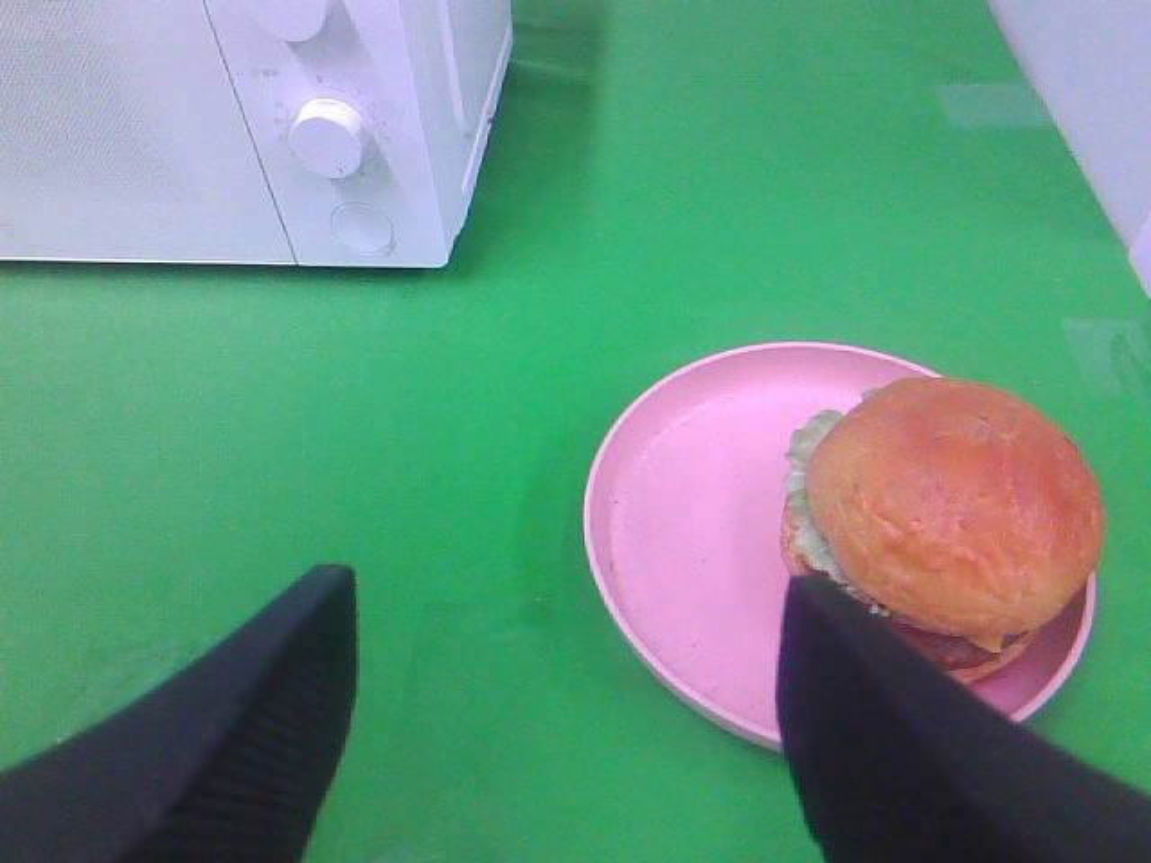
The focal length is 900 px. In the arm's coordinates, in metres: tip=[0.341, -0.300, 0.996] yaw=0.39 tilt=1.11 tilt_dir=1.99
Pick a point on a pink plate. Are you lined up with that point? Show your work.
Pink plate: at (693, 531)
Where the gripper would land if it went straight down: below the image
Gap right in the image ≈ 0.046 m
Gap up in the image ≈ 0.175 m
Image right, in the arm's axes = (cos(yaw), sin(yaw)) = (cos(0.39), sin(0.39)) = (0.925, 0.380)
Image up, in the arm's axes = (-sin(yaw), cos(yaw)) = (-0.380, 0.925)
Move = gap right · image right + gap up · image up = 0.046 · (0.925, 0.380) + 0.175 · (-0.380, 0.925) = (-0.024, 0.179) m
Goal = tip + move = (0.341, -0.300) + (-0.024, 0.179) = (0.317, -0.121) m
Length of the move = √((-0.024)² + 0.179²) = 0.181 m
Lined up (within 0.02 m)? 0.181 ≥ 0.02, so no
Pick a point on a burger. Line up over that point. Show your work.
Burger: at (945, 513)
Where the gripper would land if it went straight down: below the image
Gap right in the image ≈ 0.120 m
Gap up in the image ≈ 0.119 m
Image right, in the arm's axes = (cos(yaw), sin(yaw)) = (cos(0.39), sin(0.39)) = (0.925, 0.380)
Image up, in the arm's axes = (-sin(yaw), cos(yaw)) = (-0.380, 0.925)
Move = gap right · image right + gap up · image up = 0.120 · (0.925, 0.380) + 0.119 · (-0.380, 0.925) = (0.066, 0.156) m
Goal = tip + move = (0.341, -0.300) + (0.066, 0.156) = (0.407, -0.144) m
Length of the move = √(0.066² + 0.156²) = 0.169 m
Lined up to begin with (within 0.02 m)? 0.169 ≥ 0.02, so no
